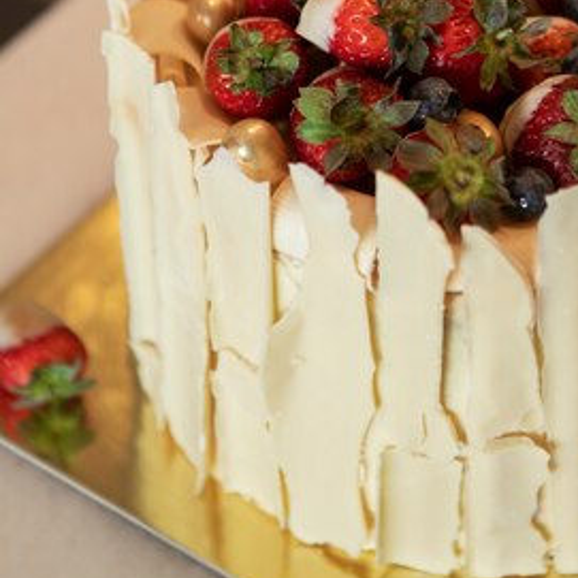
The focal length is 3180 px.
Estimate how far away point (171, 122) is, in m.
0.826
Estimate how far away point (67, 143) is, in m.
0.993
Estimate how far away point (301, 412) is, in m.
0.841
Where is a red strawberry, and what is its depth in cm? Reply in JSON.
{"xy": [374, 20], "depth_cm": 82.1}
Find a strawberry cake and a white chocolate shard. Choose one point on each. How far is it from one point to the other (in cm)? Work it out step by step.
Strawberry cake: at (470, 182), depth ≈ 79.8 cm
White chocolate shard: at (180, 280), depth ≈ 85.9 cm
Difference across the image ≈ 8.3 cm
Depth difference = 85.9 − 79.8 = 6.1 cm
Total distance = √(difference across the image² + depth difference²) = √(8.3² + 6.1²) = 10.3 cm
